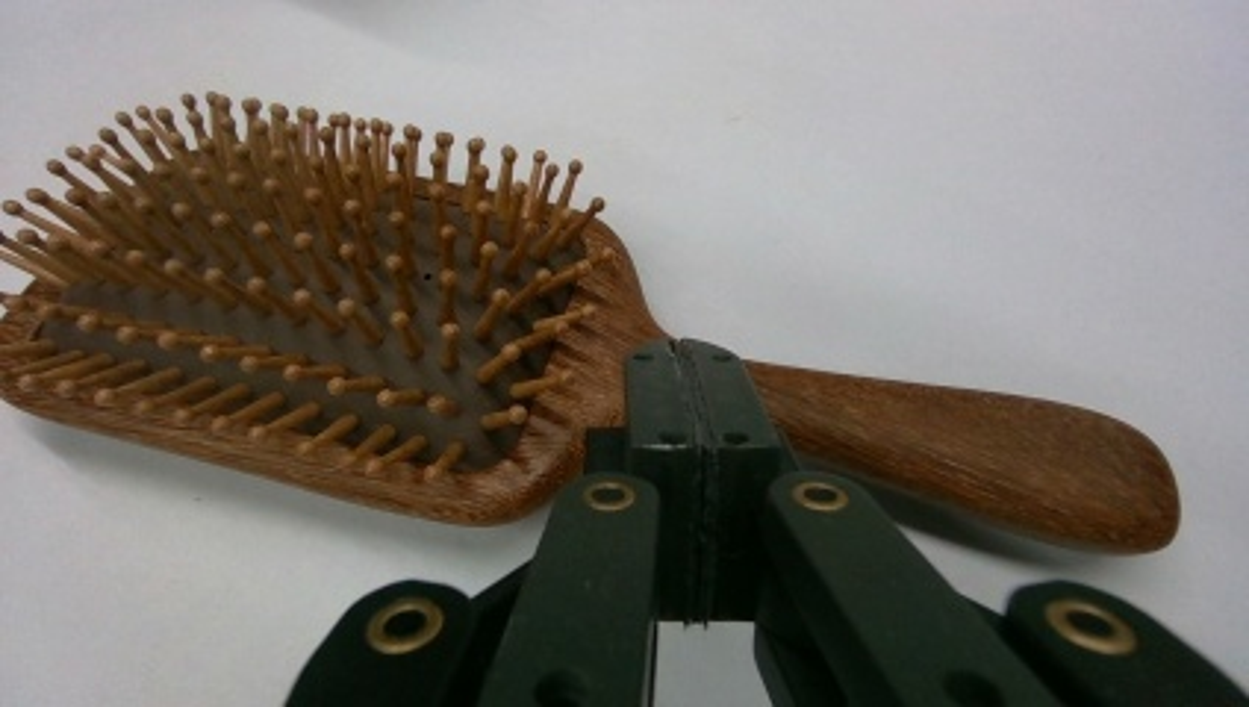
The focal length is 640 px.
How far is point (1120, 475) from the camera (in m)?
0.12
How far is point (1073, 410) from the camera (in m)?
0.13
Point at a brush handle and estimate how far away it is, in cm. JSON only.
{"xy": [1026, 461], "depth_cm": 12.3}
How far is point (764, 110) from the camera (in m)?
0.21
